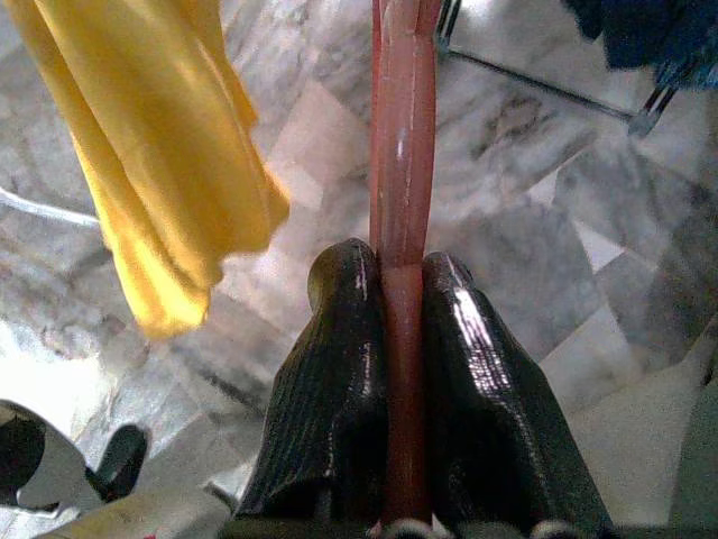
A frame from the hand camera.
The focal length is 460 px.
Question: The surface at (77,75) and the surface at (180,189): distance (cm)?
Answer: About 8 cm, straight-line.

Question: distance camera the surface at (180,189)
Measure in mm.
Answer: 296 mm from the camera.

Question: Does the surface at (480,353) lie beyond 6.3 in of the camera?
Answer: no

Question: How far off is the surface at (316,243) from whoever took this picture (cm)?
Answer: Somewhere near 98 cm.

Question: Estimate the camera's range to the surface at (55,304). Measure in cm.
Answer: 90 cm.

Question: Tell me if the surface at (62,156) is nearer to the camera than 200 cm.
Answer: yes

